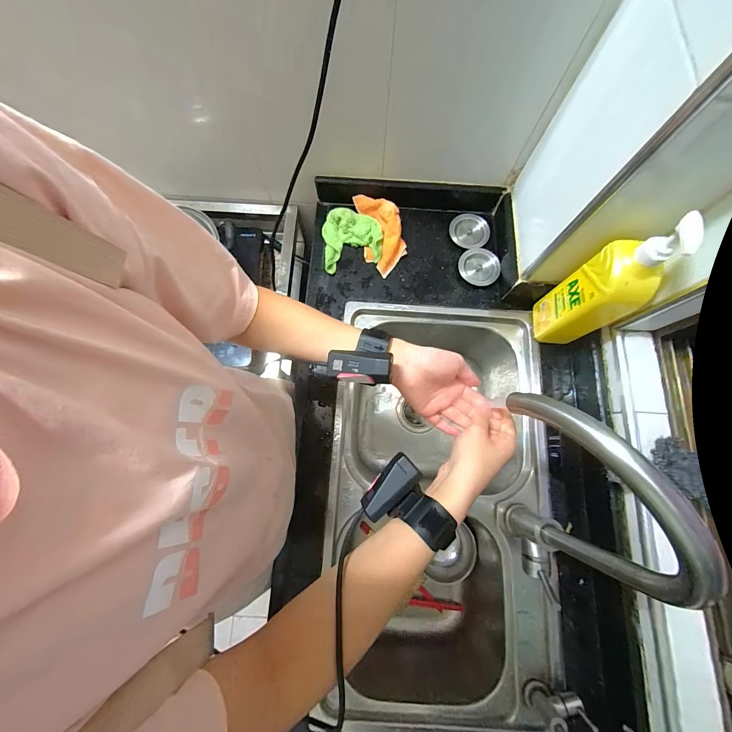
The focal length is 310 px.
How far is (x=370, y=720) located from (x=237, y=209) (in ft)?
3.219

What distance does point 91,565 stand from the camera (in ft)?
0.510

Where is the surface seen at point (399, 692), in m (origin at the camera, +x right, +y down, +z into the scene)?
(0.056, 0.540, 0.512)

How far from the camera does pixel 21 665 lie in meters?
0.131

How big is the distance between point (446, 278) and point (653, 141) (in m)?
0.354

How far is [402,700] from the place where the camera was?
0.497 meters

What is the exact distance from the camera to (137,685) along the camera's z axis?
0.607 ft

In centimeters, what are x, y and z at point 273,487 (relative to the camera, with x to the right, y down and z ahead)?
(-11.2, 14.6, 37.1)

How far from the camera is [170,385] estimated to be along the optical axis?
21.7cm

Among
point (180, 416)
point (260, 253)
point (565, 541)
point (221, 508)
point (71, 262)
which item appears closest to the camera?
point (71, 262)

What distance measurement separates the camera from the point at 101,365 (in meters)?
0.176

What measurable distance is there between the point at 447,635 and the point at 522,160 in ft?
3.134

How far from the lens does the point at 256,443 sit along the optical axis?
33.1 centimetres

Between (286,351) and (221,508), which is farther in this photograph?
(286,351)

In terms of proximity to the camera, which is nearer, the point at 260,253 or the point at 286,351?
the point at 286,351

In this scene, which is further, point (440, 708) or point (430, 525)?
point (440, 708)

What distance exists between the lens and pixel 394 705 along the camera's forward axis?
0.490 m

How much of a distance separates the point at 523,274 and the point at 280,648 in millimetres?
632

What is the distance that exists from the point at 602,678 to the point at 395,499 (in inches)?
19.10

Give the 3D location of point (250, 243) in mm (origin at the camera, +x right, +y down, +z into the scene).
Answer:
(-280, -298, 752)

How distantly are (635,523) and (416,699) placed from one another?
1.454 ft

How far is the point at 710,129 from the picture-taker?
377mm

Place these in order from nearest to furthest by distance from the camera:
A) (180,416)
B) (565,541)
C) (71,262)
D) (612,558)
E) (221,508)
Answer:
(71,262) → (180,416) → (221,508) → (612,558) → (565,541)
